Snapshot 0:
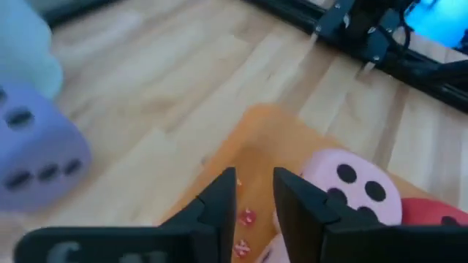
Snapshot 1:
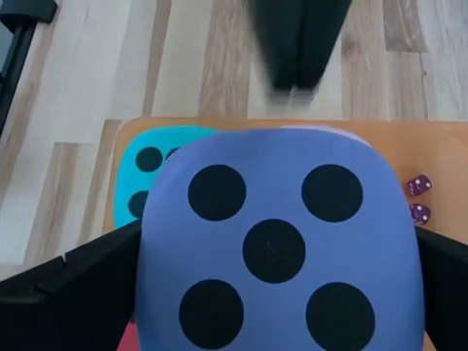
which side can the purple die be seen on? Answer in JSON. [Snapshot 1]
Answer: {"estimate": "right"}
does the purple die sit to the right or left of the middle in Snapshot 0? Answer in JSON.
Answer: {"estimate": "left"}
